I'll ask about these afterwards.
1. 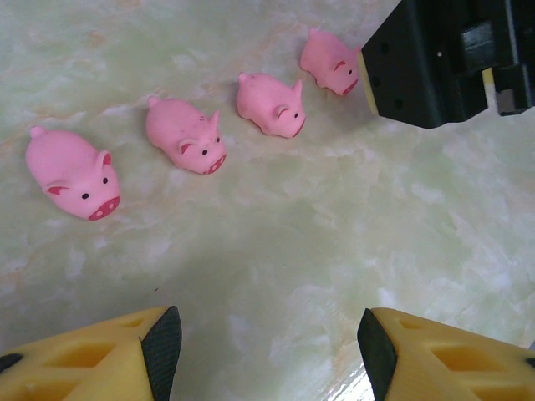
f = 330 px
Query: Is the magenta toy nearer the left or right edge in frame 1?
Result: left
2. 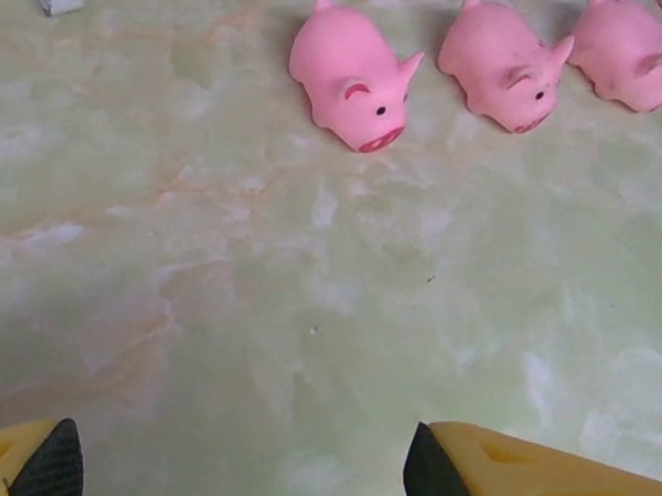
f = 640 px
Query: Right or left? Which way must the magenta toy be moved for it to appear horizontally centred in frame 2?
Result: left
